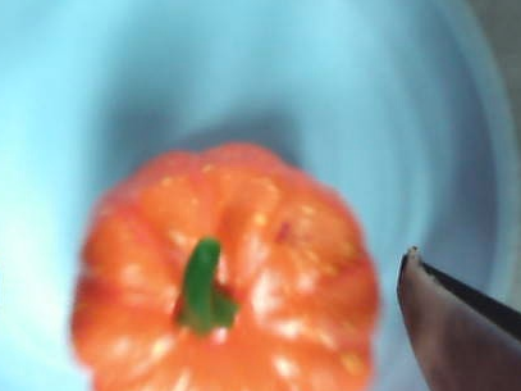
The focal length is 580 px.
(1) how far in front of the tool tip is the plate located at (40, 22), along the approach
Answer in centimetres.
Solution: 6.6 centimetres.
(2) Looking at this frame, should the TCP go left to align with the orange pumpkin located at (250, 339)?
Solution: No.
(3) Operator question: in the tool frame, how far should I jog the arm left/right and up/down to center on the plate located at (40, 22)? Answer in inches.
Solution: Go 1.9 inches left and 1.9 inches up.
